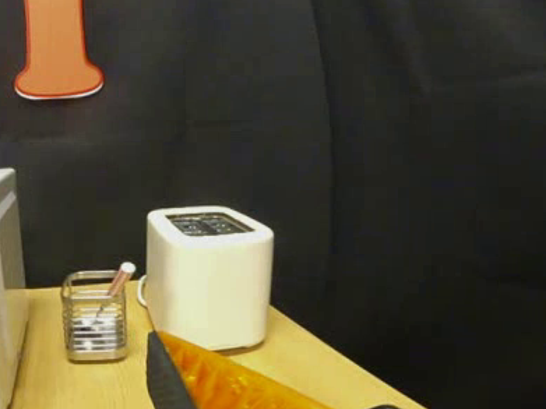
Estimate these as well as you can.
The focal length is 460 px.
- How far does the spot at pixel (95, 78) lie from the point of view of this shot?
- 673 mm.
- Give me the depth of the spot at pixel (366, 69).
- Looks like 777 mm.
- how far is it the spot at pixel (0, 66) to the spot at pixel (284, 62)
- Straight line: 525 mm.
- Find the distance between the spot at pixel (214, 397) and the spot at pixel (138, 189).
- They're about 666 mm apart.
